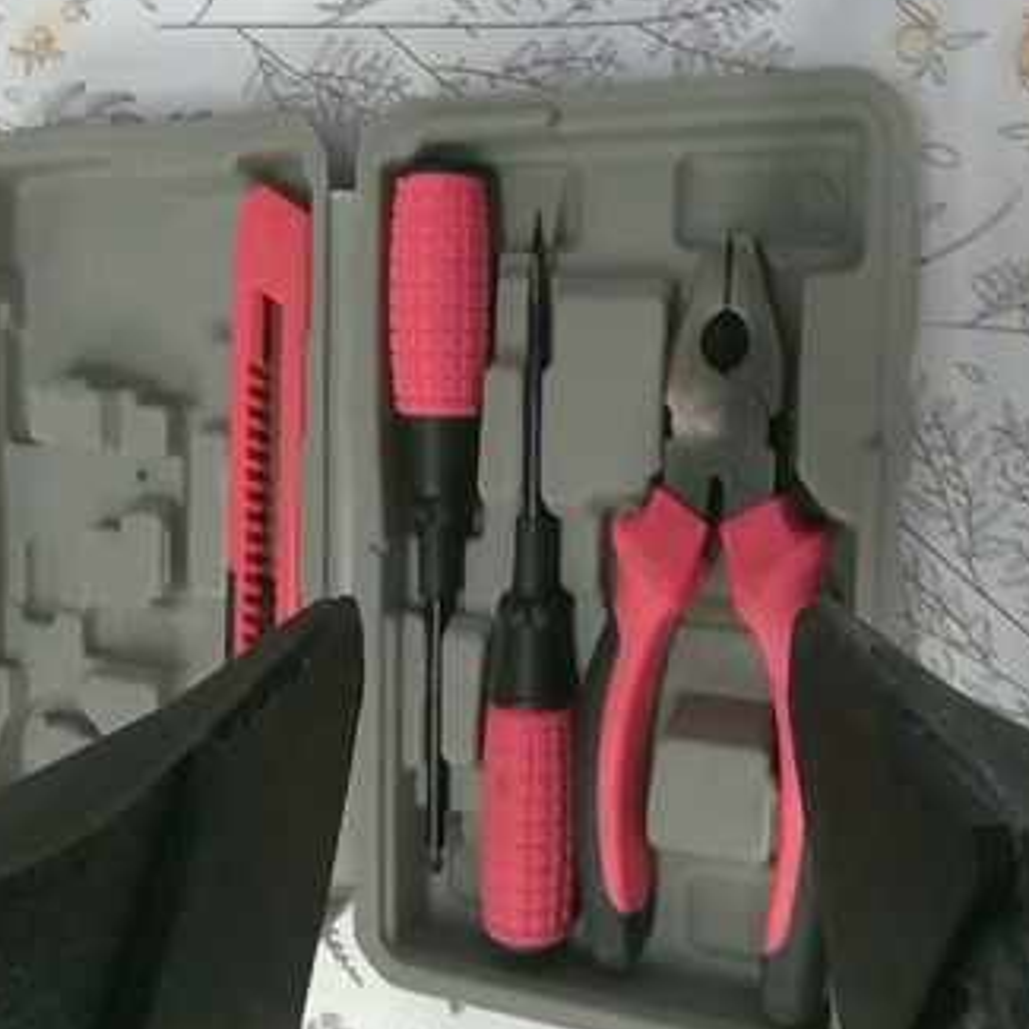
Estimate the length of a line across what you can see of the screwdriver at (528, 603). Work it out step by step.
True size ≈ 15.4 cm
Endpoints: (528, 245), (528, 948)
Apparent size = 948 - 245 = 703 px
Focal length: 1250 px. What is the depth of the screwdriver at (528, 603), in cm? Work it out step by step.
Depth = focal length × true size / apparent size = 1250 × 15.4 / 703 = 27.4 cm
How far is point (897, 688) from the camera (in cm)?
10.8
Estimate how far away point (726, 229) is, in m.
0.262
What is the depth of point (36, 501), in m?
0.339
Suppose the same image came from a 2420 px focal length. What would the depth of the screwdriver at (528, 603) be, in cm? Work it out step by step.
Depth = focal length × true size / apparent size = 2420 × 15.4 / 703 = 53.0 cm
